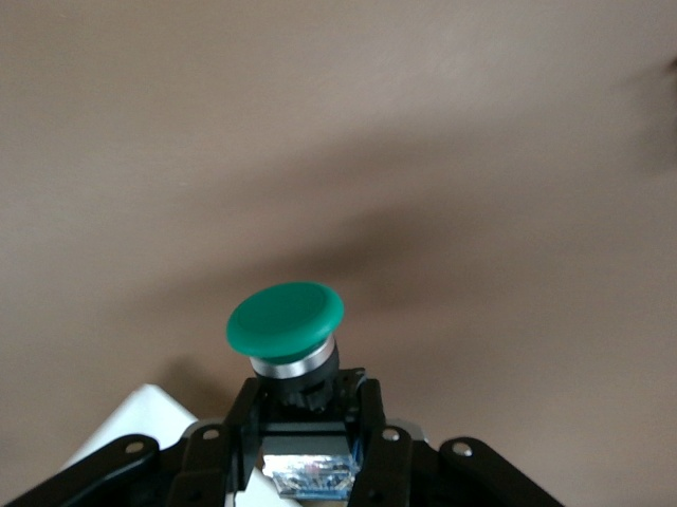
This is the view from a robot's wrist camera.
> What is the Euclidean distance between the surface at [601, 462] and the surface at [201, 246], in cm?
43.1 cm.
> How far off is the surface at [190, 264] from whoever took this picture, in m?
0.375 m.
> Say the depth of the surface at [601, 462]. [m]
0.392 m.
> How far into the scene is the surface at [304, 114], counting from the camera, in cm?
32.0 cm.
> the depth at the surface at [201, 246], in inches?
14.5 in.
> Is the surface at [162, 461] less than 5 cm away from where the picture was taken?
No.
